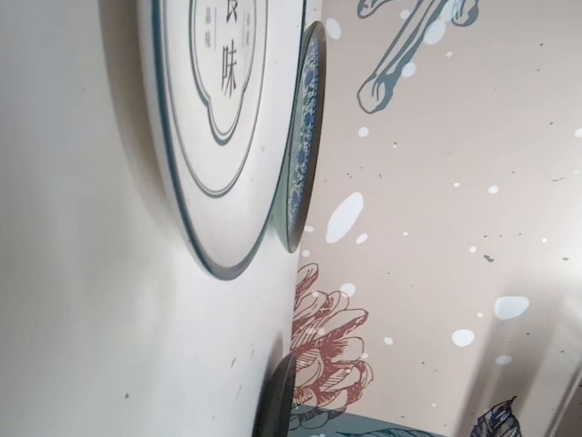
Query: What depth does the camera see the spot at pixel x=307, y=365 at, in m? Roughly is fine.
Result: ~0.62 meters.
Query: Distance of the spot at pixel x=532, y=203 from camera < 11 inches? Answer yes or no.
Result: No.
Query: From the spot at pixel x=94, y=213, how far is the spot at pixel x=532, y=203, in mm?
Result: ~493 millimeters.
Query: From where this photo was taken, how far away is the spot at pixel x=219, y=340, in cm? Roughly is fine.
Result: ~24 centimeters.
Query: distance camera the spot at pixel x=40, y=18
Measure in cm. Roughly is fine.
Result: ~8 centimeters.
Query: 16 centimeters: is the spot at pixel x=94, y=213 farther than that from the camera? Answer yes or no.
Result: No.
